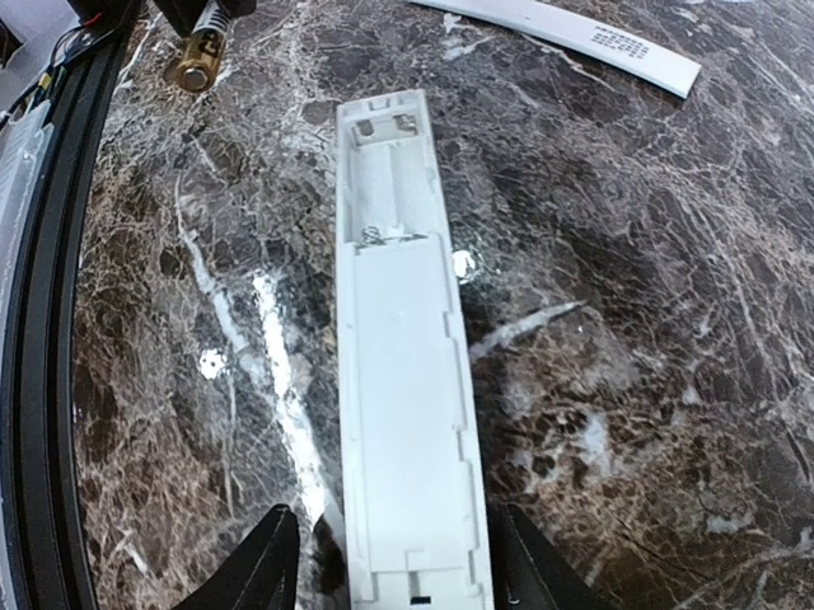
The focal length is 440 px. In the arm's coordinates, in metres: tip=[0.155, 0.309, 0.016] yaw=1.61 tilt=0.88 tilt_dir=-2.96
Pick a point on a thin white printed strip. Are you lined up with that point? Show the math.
Thin white printed strip: at (574, 32)
Going straight down, the gripper lands at: (396, 527)
Error right in the image ≈ 0.079 m
Error up in the image ≈ 0.184 m
Image right, in the arm's axes = (cos(yaw), sin(yaw)) = (cos(1.61), sin(1.61)) = (-0.039, 0.999)
Image up, in the arm's axes = (-sin(yaw), cos(yaw)) = (-0.999, -0.039)
Move = error right × image right + error up × image up = 0.079 × (-0.039, 0.999) + 0.184 × (-0.999, -0.039) = (-0.187, 0.072) m
New position = tip + move = (0.155, 0.309) + (-0.187, 0.072) = (-0.032, 0.381) m
Distance to move = √((-0.187)² + 0.072²) = 0.200 m
Lined up (within 0.02 m)? 0.200 ≥ 0.02, so no
